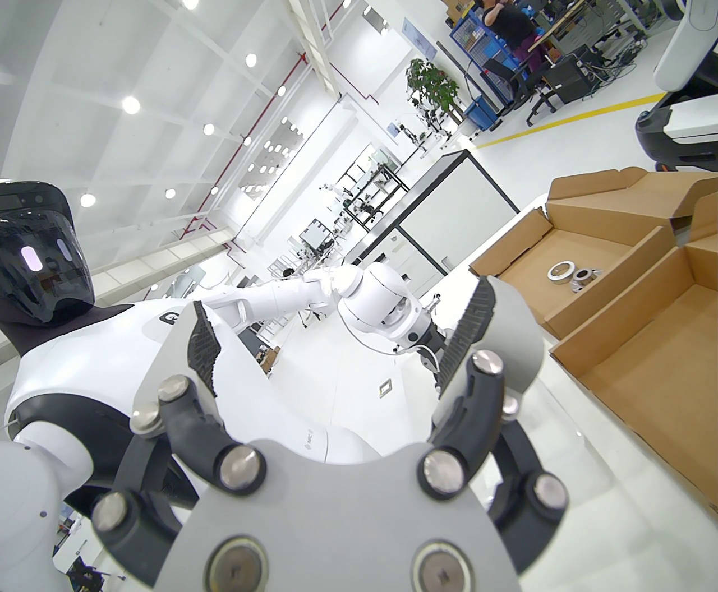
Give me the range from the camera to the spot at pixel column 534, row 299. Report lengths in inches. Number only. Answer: 20.6
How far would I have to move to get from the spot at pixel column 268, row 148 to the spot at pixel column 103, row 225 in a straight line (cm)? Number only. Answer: 324.6
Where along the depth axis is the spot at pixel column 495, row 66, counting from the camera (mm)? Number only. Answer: 3301
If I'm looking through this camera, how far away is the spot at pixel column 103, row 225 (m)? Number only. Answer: 4.104
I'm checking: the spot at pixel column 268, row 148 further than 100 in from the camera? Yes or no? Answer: yes
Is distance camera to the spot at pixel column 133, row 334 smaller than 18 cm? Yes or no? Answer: no
